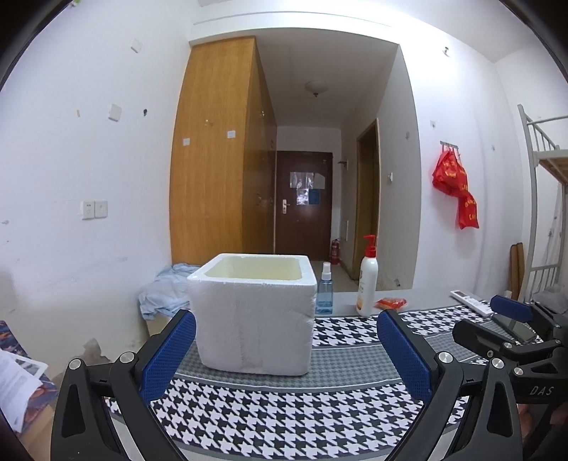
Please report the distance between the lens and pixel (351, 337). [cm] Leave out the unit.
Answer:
41.1
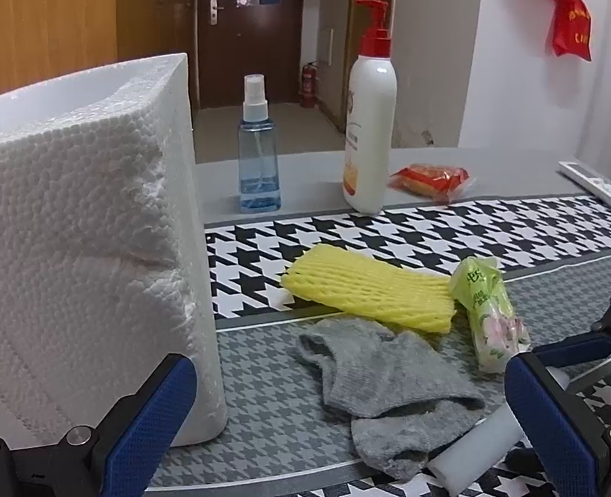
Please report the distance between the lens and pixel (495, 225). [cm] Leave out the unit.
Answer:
34.1
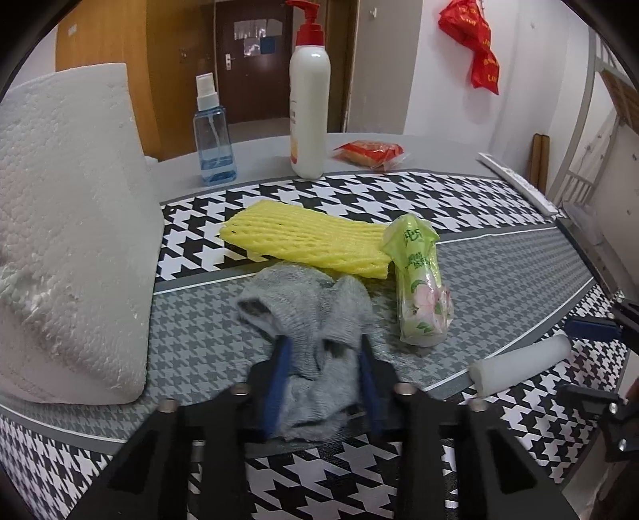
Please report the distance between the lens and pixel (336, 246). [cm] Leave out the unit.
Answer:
14.1
